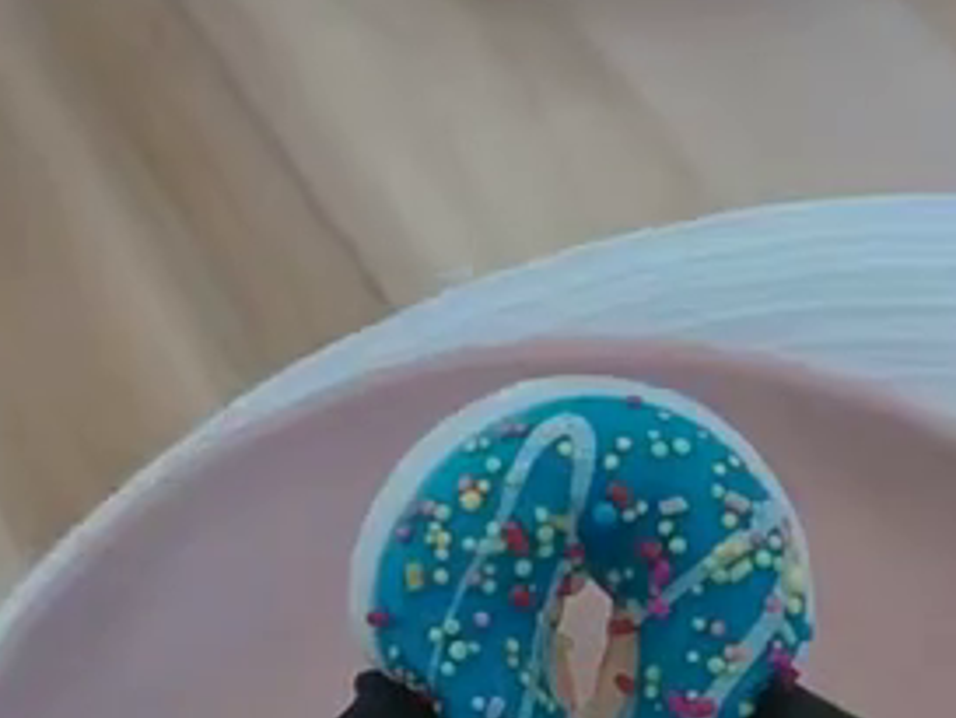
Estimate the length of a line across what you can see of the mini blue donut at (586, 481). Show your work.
Actual size ≈ 3.5 cm
Opposite edges: (436, 704), (808, 568)
Size in pixels = √((808 - 436)² + (704 - 568)²) = 396 px
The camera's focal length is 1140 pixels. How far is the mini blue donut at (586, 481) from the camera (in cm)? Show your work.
Distance = focal length × actual size / size in pixels = 1140 × 3.5 / 396 = 10.1 cm
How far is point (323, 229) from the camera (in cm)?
19.7
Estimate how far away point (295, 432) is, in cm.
16.3
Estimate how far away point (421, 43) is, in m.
0.201
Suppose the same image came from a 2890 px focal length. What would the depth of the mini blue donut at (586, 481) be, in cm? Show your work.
Distance = focal length × actual size / size in pixels = 2890 × 3.5 / 396 = 25.5 cm
